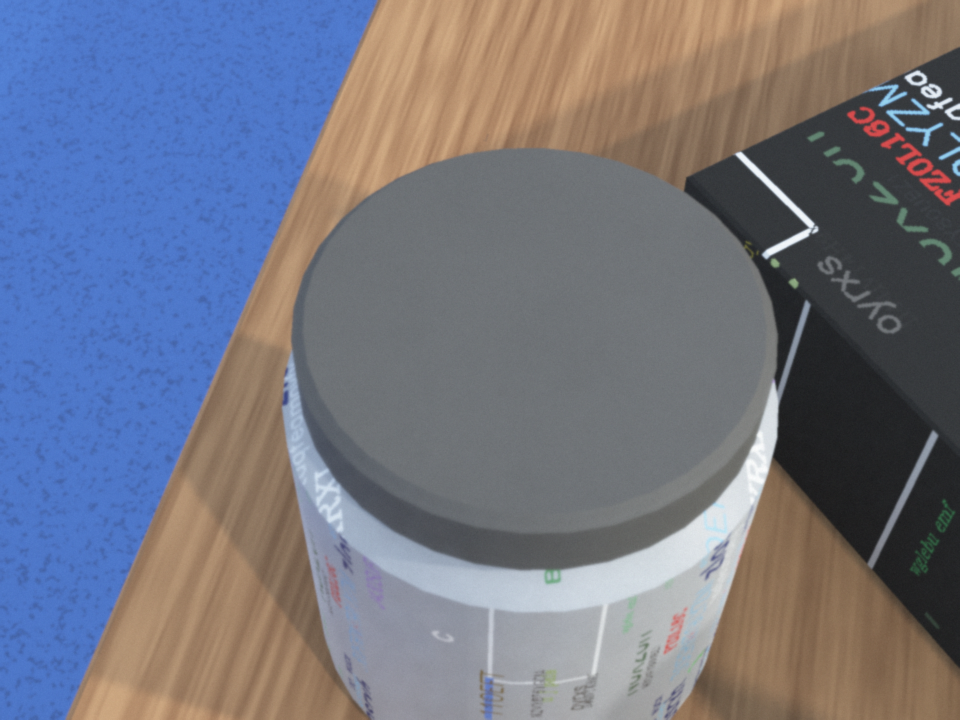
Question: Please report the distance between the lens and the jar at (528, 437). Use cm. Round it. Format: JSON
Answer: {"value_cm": 20}

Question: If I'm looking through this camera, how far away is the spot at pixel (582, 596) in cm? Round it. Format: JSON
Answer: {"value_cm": 21}

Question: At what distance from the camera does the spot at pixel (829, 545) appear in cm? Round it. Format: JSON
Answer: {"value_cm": 30}

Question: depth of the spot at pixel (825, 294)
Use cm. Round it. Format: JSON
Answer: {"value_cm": 28}

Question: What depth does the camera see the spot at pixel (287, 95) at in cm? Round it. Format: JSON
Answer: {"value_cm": 153}

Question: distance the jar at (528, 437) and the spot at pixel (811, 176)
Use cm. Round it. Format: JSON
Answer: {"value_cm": 12}

